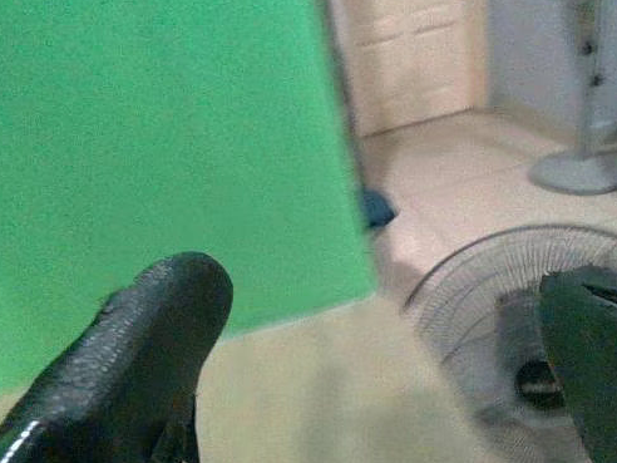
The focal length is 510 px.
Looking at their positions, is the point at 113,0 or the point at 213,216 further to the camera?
the point at 213,216

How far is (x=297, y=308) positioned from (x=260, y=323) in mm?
30

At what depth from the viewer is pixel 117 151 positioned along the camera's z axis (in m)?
0.311

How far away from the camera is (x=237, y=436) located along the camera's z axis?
0.301 m

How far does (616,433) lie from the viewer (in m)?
0.071

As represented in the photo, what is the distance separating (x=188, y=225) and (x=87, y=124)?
0.084 m

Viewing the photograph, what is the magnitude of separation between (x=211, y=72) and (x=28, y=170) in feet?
0.408

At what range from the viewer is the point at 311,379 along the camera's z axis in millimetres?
327

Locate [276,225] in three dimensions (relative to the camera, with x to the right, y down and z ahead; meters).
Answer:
(-0.021, -0.004, 0.345)

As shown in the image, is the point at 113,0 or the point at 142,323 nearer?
the point at 142,323

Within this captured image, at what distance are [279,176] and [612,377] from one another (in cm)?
27.1

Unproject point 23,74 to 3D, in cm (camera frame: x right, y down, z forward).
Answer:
(-15.6, -8.6, 28.7)

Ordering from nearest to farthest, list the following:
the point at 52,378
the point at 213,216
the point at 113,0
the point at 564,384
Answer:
the point at 52,378 < the point at 564,384 < the point at 113,0 < the point at 213,216

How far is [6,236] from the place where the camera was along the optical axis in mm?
327

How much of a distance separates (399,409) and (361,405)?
2.3 cm

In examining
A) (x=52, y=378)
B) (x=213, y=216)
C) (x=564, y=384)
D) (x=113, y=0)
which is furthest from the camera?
(x=213, y=216)

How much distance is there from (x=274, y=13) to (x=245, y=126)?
0.217 ft

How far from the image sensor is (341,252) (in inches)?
14.25

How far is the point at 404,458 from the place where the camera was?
26.3 cm

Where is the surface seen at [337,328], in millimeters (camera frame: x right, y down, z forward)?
(21, 70, 364)

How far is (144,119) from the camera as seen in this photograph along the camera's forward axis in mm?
305

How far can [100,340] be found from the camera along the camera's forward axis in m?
0.067

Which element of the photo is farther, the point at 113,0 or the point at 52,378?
the point at 113,0
